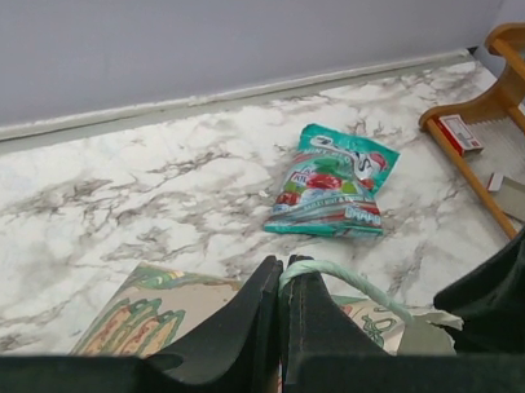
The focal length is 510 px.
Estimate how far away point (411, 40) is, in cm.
82.9
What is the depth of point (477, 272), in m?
0.355
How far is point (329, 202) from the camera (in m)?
0.557
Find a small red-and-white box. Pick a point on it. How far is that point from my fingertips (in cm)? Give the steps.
Where the fingertips would meet: at (286, 267), depth ≈ 14.9 cm
Small red-and-white box: at (466, 142), depth ≈ 70.4 cm
Ahead = object depth - fingertip depth = 70.4 - 14.9 = 55.5 cm
Right of the fingertips ≈ 22.3 cm
Down from the fingertips ≈ -10.4 cm
Straight-line distance = √(ahead² + right² + down²) = √(55.5² + 22.3² + (-10.4)²) = 60.7 cm
